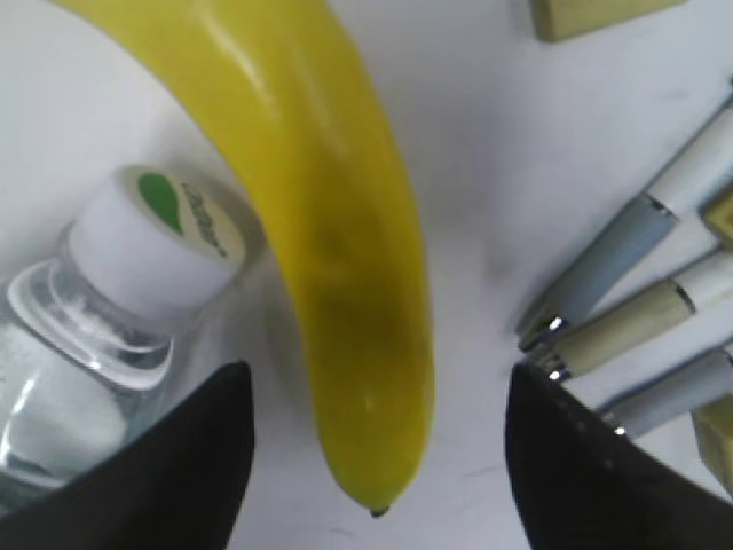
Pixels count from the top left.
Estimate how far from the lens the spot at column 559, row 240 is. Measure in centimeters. Looks like 16.7 centimeters.
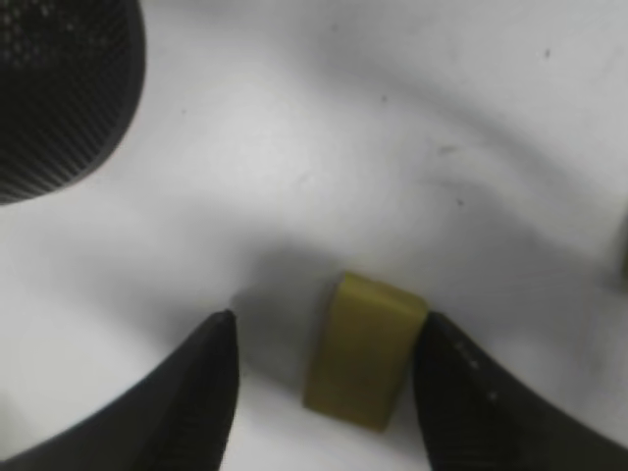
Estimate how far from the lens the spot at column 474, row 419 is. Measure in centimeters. Looks like 8.0 centimeters.
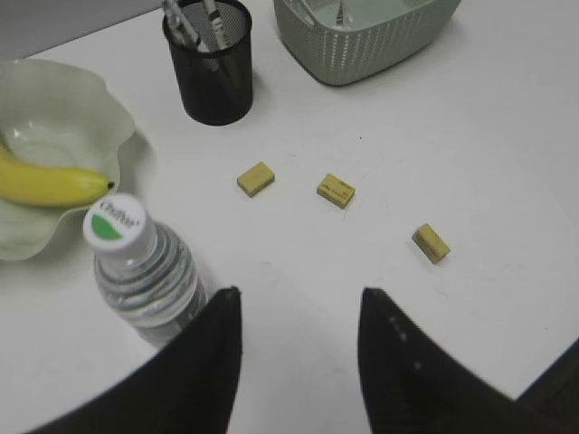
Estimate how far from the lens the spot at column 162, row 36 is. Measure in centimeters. Looks like 53.5 centimeters.
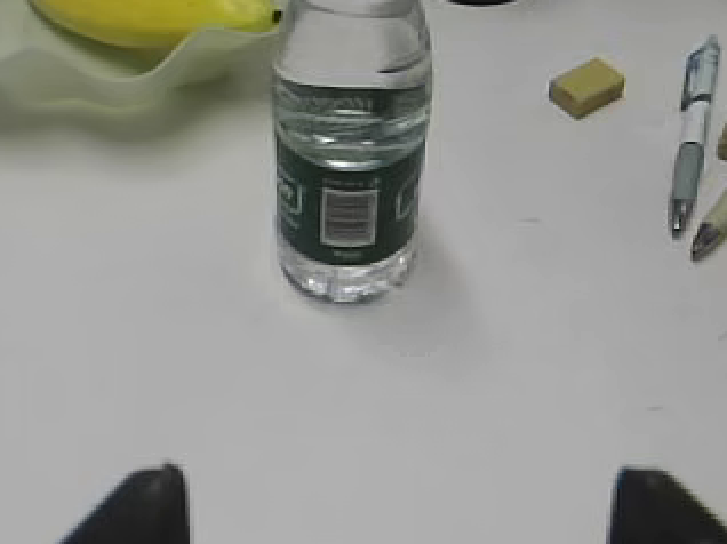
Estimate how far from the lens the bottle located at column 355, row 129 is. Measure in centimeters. Looks like 38.2 centimeters.
